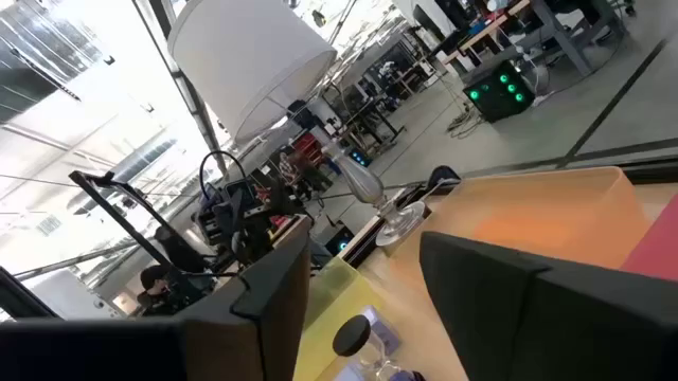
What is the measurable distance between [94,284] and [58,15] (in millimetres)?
3152

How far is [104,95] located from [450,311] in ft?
13.269

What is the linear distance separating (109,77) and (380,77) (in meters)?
3.444

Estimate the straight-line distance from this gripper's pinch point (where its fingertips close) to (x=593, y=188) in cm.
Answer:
33.6

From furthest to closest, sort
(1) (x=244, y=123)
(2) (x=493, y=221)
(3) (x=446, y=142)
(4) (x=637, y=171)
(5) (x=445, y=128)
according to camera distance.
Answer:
1. (5) (x=445, y=128)
2. (3) (x=446, y=142)
3. (1) (x=244, y=123)
4. (2) (x=493, y=221)
5. (4) (x=637, y=171)

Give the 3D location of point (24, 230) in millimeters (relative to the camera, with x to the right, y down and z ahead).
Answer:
(-3549, 474, 3871)

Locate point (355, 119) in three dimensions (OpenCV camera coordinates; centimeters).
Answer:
(27.9, -106.5, 526.3)

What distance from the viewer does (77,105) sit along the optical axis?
3.168 m

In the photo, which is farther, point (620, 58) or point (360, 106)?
point (360, 106)

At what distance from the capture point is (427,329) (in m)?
0.429

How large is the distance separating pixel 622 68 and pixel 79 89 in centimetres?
433.0

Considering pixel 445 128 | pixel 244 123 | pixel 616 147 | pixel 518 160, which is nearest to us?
pixel 244 123

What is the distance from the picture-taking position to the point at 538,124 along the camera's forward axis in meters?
2.847

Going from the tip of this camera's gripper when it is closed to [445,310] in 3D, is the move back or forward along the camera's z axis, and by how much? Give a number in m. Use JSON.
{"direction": "back", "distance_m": 0.020}

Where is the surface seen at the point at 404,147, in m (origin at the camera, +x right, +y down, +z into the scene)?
(1.033, -0.633, 5.307)

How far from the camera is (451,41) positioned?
12.923 ft

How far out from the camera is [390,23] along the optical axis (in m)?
4.857

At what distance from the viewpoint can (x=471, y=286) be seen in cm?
7.5

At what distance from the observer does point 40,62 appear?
7.967 feet

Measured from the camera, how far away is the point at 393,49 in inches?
198.78

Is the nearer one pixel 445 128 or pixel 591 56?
pixel 591 56

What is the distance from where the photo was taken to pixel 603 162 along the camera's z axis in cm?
186.8

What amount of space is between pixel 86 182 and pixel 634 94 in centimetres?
337.7

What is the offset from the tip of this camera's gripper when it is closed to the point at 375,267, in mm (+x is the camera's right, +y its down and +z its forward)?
(67, 141, 587)

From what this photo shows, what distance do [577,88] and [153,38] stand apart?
11.956 ft

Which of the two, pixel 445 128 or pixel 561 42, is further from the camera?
pixel 445 128

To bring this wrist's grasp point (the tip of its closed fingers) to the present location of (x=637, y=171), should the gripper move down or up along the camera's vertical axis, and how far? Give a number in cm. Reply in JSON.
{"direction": "up", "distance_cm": 3.6}
